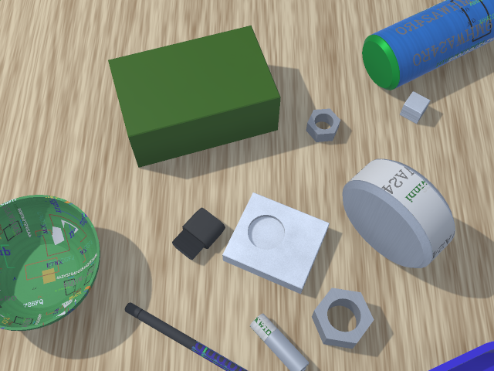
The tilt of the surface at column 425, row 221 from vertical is 58°.
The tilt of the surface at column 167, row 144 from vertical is 0°.
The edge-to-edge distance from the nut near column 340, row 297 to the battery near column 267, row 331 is 0.7 inches.
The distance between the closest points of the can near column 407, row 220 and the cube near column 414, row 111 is 3.4 inches.
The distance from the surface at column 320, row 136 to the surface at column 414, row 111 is 3.4 inches.
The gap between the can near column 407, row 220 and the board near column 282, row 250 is 0.6 inches.
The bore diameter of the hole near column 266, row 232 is 1.2 inches.
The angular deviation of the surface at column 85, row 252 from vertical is 41°.
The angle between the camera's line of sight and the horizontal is 64°.
